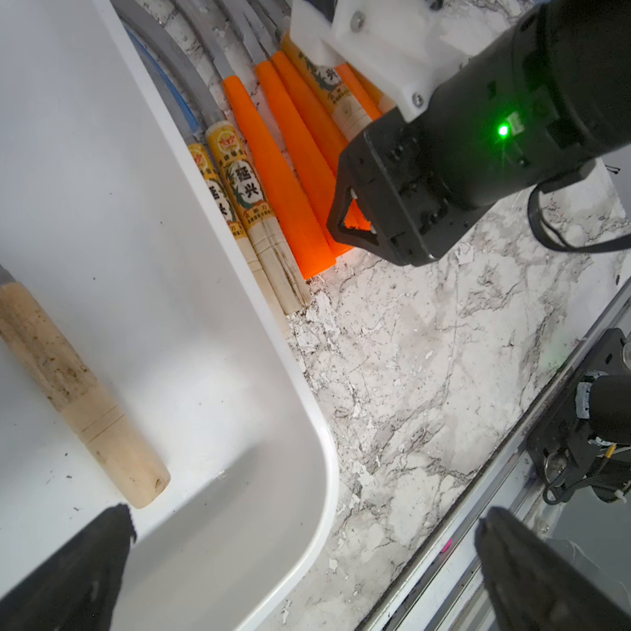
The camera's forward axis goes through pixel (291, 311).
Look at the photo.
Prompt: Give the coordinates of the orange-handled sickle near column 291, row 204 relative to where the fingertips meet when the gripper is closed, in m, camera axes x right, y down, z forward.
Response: [-0.004, -0.128, 0.159]

